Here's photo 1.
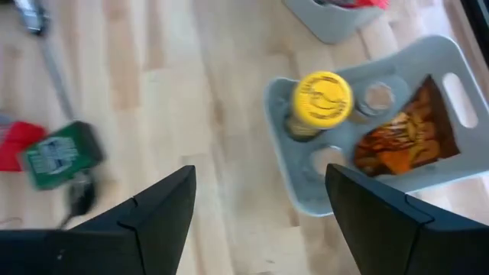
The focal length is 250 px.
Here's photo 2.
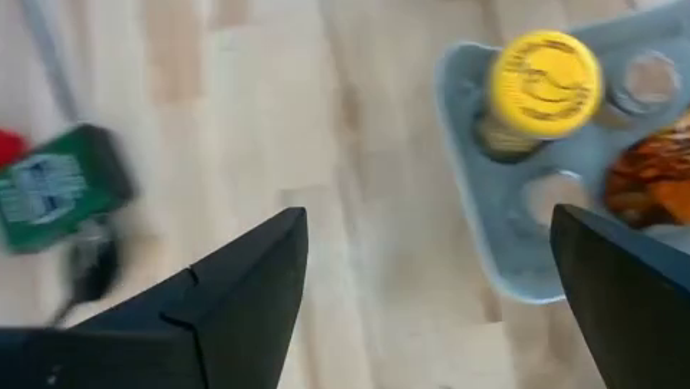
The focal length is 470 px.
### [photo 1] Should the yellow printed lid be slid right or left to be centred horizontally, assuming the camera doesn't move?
left

